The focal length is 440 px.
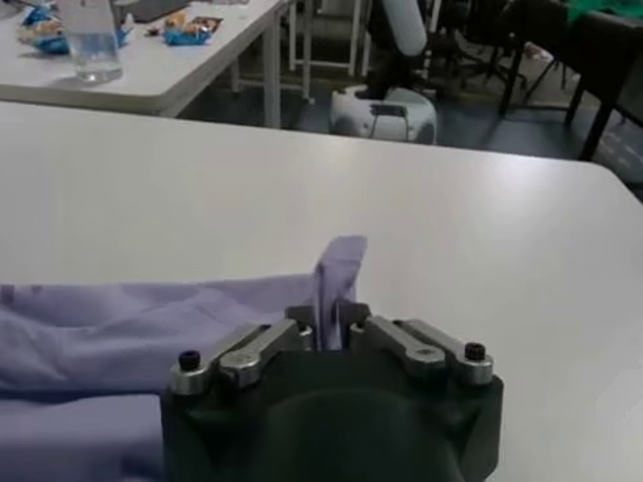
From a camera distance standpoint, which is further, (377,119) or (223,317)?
(377,119)

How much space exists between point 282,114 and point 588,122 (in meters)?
2.117

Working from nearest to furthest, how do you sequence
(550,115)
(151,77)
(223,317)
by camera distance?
(223,317) < (151,77) < (550,115)

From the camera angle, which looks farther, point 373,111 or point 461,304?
point 373,111

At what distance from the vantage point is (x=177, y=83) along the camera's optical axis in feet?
2.285

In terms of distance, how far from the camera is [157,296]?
0.302 meters

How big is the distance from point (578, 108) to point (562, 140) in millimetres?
762

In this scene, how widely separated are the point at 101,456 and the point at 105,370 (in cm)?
5.6

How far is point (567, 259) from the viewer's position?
14.56 inches

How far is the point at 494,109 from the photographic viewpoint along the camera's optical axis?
3068mm

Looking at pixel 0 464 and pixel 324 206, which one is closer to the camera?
pixel 0 464

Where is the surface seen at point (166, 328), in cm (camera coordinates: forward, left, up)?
(27.7, 9.8, -5.5)

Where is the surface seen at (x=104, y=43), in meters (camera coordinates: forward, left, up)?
(0.657, 0.325, 0.295)

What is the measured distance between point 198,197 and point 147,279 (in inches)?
4.75

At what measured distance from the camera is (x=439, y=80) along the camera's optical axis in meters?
3.409

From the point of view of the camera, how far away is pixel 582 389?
263 millimetres

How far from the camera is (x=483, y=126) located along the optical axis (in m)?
2.804

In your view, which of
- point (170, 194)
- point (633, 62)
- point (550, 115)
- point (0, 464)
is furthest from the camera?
point (550, 115)

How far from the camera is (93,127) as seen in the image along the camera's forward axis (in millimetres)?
540

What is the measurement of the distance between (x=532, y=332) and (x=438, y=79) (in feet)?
11.500

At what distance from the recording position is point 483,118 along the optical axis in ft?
9.561

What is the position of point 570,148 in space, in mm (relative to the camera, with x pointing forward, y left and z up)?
(2594, -1517, 562)

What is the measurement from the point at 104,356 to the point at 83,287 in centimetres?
6.9
